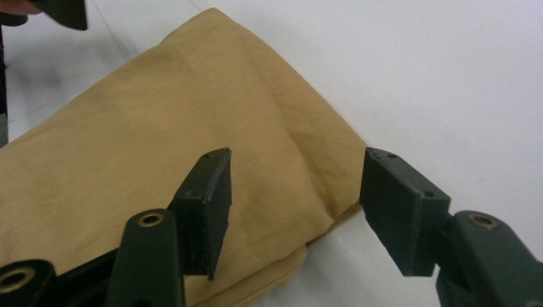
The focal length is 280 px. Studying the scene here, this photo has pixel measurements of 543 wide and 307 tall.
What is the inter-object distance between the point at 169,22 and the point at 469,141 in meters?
0.290

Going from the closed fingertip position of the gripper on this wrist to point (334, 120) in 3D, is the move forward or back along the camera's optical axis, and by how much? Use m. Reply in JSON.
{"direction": "forward", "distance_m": 0.050}

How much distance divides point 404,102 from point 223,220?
6.41 inches

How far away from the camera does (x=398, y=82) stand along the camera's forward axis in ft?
0.667

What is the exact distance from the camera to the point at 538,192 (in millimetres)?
147

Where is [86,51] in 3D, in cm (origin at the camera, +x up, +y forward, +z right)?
(10.2, 27.7, -18.5)

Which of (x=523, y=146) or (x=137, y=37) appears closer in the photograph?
(x=523, y=146)

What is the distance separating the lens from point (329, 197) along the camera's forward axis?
13.9 cm

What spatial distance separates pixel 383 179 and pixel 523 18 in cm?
25.1

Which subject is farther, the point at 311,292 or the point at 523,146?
the point at 523,146

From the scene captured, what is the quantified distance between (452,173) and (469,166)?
1.1 cm

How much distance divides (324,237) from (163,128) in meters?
0.109

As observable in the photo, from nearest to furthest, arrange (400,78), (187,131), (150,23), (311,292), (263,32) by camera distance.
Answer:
1. (311,292)
2. (187,131)
3. (400,78)
4. (263,32)
5. (150,23)

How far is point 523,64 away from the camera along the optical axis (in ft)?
0.652

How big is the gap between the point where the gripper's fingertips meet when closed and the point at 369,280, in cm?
6.9

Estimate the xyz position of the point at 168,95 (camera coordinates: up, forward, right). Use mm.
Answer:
(36, 172, -64)

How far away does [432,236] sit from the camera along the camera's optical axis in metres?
0.071

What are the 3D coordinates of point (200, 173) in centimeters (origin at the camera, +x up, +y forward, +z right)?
(-0.6, 8.0, -2.0)

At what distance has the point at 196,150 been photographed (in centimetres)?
15.2

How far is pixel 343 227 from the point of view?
146mm

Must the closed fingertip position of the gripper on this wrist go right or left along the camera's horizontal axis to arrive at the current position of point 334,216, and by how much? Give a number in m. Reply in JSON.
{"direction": "right", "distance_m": 0.024}

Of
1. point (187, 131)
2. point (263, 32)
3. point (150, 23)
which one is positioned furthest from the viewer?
point (150, 23)

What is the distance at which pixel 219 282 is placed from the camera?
0.104 m

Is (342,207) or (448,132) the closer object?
(342,207)

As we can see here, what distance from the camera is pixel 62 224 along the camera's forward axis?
0.132 metres

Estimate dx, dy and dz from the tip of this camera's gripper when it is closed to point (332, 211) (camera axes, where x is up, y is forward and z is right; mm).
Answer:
(-23, 30, 22)

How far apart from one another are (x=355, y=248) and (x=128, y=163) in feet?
0.425
